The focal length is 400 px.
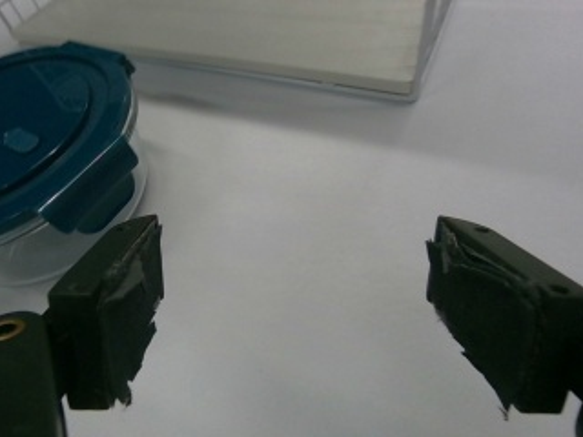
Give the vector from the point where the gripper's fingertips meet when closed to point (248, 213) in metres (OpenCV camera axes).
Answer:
(-0.025, -0.009, 0.114)

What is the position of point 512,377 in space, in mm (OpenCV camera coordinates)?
(40, 29, 75)

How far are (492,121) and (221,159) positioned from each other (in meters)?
0.168

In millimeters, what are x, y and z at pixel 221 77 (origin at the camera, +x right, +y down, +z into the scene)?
(-55, -110, 306)

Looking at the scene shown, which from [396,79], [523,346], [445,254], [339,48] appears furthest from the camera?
[339,48]

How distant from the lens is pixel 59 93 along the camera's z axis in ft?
0.648

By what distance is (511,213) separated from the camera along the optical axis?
20.9 cm

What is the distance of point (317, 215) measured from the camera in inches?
8.70

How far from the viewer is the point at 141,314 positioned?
0.081 meters

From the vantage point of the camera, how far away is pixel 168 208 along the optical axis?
235 mm

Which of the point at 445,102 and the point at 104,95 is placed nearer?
the point at 104,95

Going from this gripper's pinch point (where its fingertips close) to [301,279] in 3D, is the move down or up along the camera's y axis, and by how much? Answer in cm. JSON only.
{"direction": "down", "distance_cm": 2.4}

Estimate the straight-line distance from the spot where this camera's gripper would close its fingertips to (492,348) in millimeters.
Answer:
54

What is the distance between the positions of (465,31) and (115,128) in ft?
0.859

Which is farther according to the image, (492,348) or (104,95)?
(104,95)

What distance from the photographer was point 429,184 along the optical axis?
226 millimetres

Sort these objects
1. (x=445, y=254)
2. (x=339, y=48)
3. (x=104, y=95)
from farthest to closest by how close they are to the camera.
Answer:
1. (x=339, y=48)
2. (x=104, y=95)
3. (x=445, y=254)

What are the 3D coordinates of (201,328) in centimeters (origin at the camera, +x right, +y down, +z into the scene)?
(-4.4, 5.4, 19.0)

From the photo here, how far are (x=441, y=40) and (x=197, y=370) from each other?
279mm

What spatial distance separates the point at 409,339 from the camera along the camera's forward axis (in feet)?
0.585

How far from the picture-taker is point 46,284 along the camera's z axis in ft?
0.696

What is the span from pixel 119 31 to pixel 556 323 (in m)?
0.387

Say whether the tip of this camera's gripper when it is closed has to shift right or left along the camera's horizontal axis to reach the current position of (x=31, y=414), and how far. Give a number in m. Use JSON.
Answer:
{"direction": "left", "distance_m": 0.033}

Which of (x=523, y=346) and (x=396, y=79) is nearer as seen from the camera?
(x=523, y=346)

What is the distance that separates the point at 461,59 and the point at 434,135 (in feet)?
0.259

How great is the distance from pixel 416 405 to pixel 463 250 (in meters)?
0.102

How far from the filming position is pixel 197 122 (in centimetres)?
27.8
